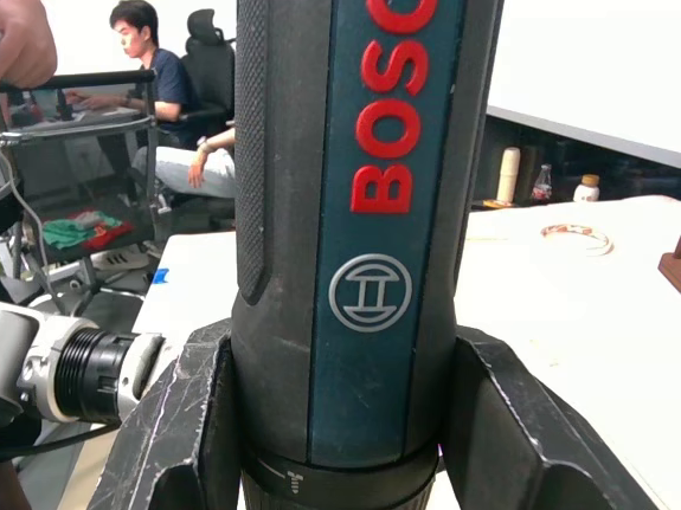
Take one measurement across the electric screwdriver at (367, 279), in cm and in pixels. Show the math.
Real span ≈ 3.2 cm
Edge pixels: (238, 277), (455, 281)
Span in pixels = √((455 - 238)² + (281 - 277)²) = 217 px
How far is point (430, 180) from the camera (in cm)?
6.1
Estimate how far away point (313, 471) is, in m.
0.074
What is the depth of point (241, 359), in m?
0.075
